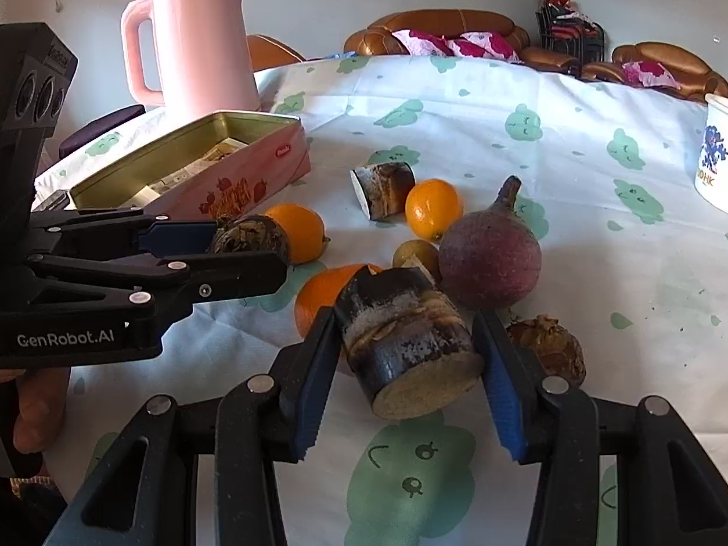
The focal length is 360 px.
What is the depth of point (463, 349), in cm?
9.0
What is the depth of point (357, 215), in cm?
24.8
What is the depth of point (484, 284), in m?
0.150
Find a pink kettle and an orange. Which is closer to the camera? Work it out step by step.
Pink kettle: pixel (195, 10), depth ≈ 32.1 cm
Orange: pixel (434, 202), depth ≈ 20.7 cm
Depths: 20.7 < 32.1
Answer: orange
